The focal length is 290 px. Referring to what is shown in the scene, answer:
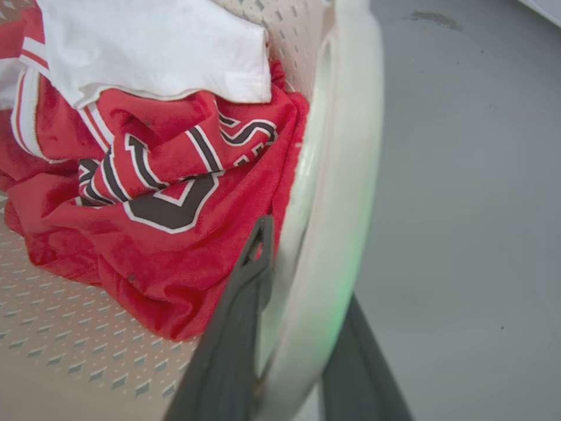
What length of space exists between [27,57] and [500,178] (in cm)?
35.8

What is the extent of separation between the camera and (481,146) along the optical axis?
0.725ft

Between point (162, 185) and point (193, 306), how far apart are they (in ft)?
0.29

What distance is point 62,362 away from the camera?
161mm

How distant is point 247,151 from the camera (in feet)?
0.68

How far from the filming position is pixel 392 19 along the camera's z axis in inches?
8.94

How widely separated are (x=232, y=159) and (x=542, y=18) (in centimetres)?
26.4

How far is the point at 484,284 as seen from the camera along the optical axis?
0.733 feet

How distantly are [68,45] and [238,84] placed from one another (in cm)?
11.5

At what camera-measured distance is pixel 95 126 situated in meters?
0.19

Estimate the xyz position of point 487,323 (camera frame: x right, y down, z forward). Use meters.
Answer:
(0.164, 0.089, 0.223)

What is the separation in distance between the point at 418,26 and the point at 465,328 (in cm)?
24.4

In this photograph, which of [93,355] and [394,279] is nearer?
[93,355]

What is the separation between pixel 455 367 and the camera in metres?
0.23

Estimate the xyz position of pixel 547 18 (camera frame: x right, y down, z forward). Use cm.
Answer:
(20.3, -14.6, 20.5)

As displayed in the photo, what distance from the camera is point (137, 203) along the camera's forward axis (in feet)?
0.66

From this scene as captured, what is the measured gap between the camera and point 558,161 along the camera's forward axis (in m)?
0.21

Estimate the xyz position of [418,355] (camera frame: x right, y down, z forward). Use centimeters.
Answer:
(11.1, 11.6, 22.9)

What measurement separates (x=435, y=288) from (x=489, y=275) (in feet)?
0.14
